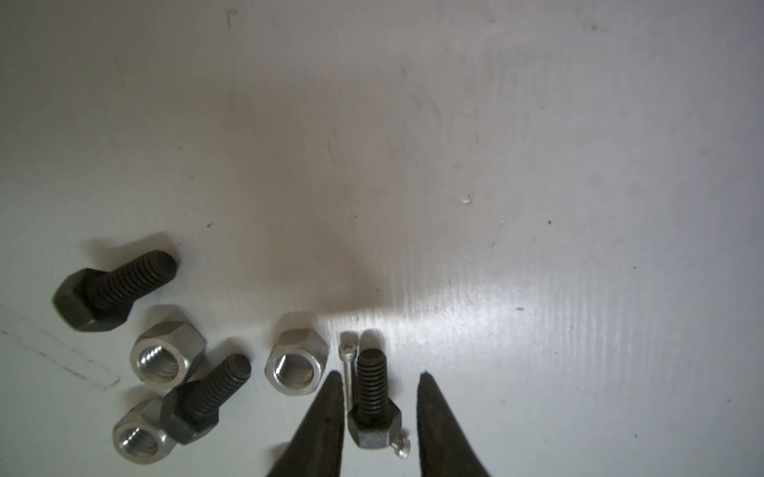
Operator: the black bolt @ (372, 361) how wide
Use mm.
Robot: 13 millimetres
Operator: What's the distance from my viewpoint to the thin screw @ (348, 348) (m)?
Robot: 0.125 metres
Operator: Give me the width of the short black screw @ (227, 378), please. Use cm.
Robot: 1.3 centimetres
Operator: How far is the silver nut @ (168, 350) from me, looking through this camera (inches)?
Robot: 4.7 inches
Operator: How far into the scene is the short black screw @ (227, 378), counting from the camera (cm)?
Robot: 11.5 centimetres
